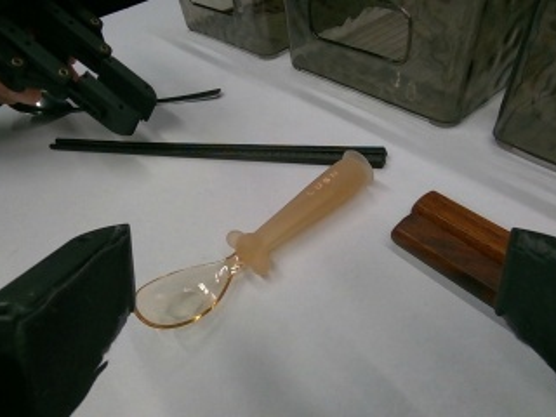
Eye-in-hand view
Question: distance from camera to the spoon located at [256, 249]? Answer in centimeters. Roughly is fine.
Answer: 17 centimeters

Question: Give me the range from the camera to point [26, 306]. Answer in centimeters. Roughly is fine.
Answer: 5 centimeters

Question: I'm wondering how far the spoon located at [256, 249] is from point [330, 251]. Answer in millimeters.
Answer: 34 millimeters

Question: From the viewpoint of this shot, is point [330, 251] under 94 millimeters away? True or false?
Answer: false

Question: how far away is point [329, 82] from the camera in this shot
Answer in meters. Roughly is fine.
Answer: 0.28 meters

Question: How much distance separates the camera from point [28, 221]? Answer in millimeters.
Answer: 225 millimeters

